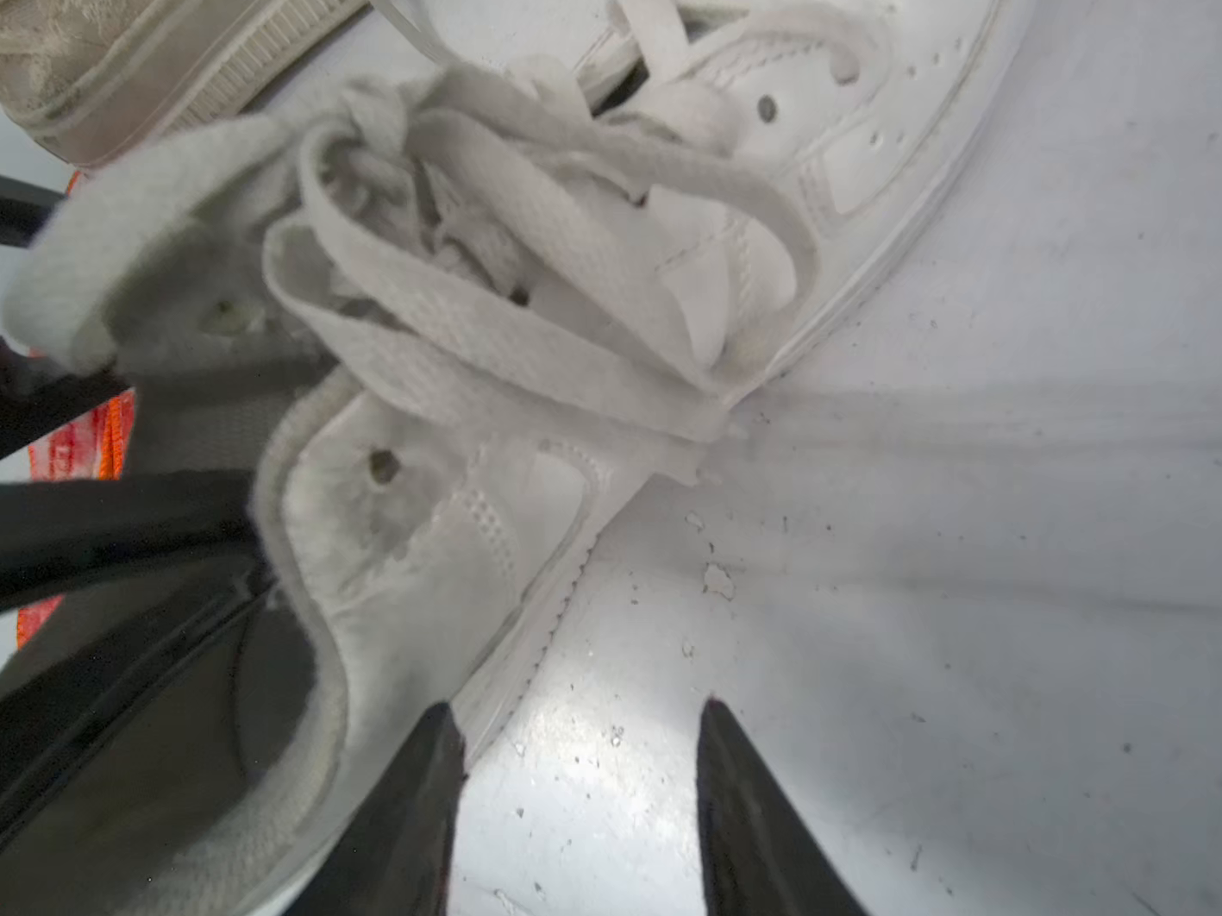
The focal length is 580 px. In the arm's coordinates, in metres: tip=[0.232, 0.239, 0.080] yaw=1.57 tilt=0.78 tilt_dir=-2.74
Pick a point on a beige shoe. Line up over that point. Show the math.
Beige shoe: pixel (119, 25)
Where the gripper would land: (668, 669)
Offset right in the image ≈ -0.188 m
Offset up in the image ≈ 0.206 m
Image right, in the arm's axes = (cos(yaw), sin(yaw)) = (cos(1.57), sin(1.57)) = (0.001, 1.000)
Image up, in the arm's axes = (-sin(yaw), cos(yaw)) = (-1.000, 0.001)
Move = offset right * image right + offset up * image up = -0.188 * (0.001, 1.000) + 0.206 * (-1.000, 0.001) = (-0.206, -0.188) m
New position = tip + move = (0.232, 0.239) + (-0.206, -0.188) = (0.026, 0.051) m
Distance to move = sqrt((-0.206)^2 + (-0.188)^2) = 0.279 m
Lined up to begin with (within 0.02 m)? 0.279 >= 0.02, so no
